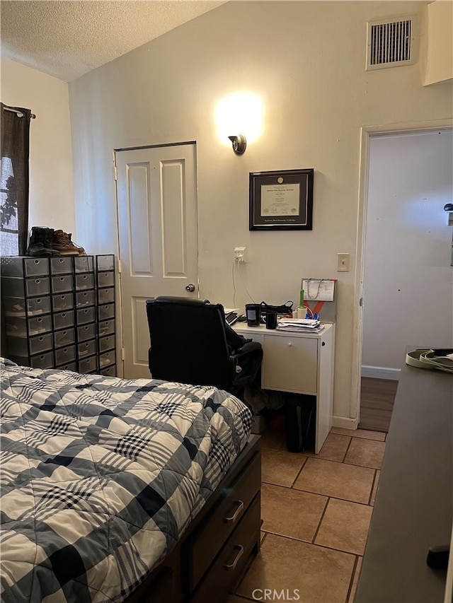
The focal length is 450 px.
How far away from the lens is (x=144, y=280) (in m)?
3.67

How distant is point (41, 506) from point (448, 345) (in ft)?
12.4

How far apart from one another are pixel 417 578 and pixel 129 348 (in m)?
3.30

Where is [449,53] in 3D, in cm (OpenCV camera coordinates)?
(126, -140, 253)

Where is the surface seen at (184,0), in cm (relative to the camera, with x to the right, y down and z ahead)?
(-28, -200, 297)

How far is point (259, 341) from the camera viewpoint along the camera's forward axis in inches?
112

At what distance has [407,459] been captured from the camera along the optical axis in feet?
3.31

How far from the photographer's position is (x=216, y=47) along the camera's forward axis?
3.16m

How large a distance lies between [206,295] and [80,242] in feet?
4.03

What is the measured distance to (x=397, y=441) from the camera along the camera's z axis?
3.60 feet

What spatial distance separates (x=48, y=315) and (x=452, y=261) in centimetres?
335

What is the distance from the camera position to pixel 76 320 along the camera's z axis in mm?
3316

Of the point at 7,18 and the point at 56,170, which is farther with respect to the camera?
the point at 56,170

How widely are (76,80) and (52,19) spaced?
0.76 m

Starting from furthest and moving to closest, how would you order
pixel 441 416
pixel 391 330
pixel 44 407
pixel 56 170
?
pixel 391 330 → pixel 56 170 → pixel 44 407 → pixel 441 416

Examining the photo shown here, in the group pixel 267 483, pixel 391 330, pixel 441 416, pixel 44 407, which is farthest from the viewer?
pixel 391 330

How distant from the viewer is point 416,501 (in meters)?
0.85

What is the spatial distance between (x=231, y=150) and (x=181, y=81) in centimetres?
65

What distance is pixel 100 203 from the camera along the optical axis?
371 cm

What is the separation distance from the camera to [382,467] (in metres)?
0.98

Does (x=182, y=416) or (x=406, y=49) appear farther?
(x=406, y=49)

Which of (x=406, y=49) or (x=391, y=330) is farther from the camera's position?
(x=391, y=330)

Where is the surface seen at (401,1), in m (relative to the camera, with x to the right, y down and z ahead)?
(1.05, -1.81, 2.69)
